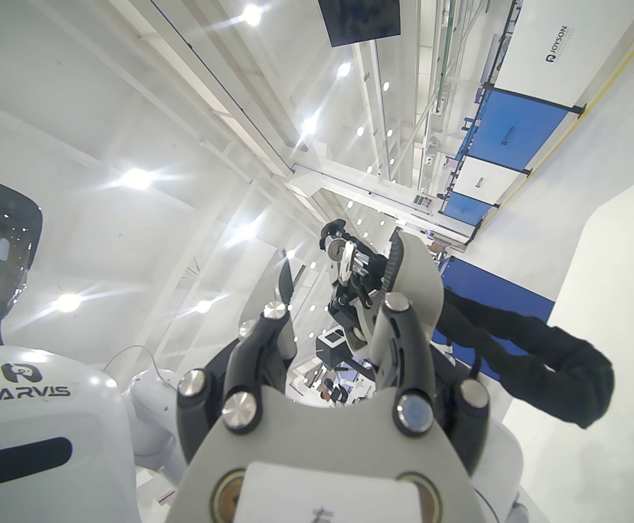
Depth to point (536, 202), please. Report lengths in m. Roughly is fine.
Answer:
2.84 metres
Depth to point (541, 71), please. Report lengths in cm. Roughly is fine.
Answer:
227 centimetres
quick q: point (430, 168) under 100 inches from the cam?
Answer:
no
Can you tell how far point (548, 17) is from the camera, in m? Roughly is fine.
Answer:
1.83 metres
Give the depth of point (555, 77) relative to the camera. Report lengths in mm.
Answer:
2231 millimetres
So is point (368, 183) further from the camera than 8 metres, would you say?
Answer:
no
